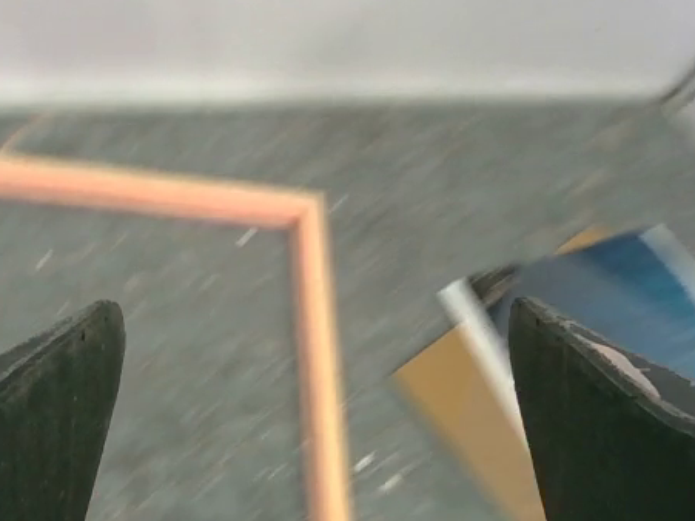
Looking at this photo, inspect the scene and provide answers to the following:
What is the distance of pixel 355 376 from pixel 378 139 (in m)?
0.26

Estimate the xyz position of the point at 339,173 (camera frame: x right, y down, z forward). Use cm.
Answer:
(-0.8, -8.3, 62.9)

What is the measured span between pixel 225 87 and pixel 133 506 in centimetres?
38.8

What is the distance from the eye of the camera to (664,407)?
8.8 cm

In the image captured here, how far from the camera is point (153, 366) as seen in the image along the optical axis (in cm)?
47.0

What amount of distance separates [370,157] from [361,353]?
21.2 centimetres

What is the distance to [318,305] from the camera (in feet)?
1.72

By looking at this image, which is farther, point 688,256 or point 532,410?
point 688,256

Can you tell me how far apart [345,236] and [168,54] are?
23.1cm

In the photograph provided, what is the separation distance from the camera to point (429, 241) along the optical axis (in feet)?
2.03

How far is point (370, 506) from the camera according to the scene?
46.8 centimetres

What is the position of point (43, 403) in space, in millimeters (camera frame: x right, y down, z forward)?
(-48, 23, 105)

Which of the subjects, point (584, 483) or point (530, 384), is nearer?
point (584, 483)

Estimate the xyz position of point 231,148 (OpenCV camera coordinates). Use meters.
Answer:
(-0.106, -0.102, 0.602)

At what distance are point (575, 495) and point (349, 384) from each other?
40.6 cm

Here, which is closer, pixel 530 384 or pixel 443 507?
pixel 530 384

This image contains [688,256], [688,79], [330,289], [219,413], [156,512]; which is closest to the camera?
[156,512]

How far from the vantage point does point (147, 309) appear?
1.613ft

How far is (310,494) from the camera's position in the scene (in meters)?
0.46

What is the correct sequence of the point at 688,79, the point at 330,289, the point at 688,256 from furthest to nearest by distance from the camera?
the point at 688,79, the point at 688,256, the point at 330,289

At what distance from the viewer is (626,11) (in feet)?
2.47

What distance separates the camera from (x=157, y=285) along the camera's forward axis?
0.51m

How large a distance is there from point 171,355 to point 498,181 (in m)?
0.39
